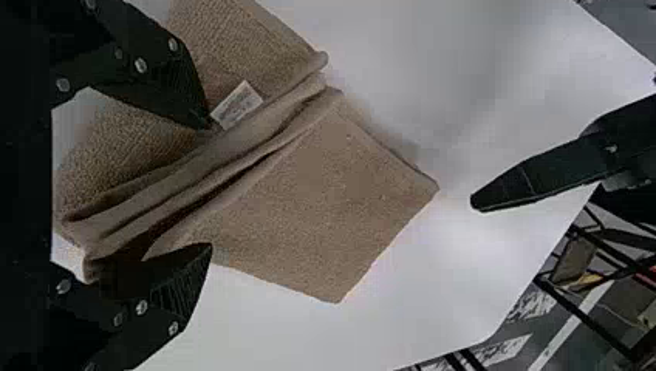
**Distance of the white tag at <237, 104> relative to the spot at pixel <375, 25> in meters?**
0.125

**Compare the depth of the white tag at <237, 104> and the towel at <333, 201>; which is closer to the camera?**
white tag

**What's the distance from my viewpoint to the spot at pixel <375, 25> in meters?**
0.265

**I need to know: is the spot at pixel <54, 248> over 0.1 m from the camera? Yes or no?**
yes

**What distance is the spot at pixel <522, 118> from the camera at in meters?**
0.409

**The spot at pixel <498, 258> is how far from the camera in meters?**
0.570

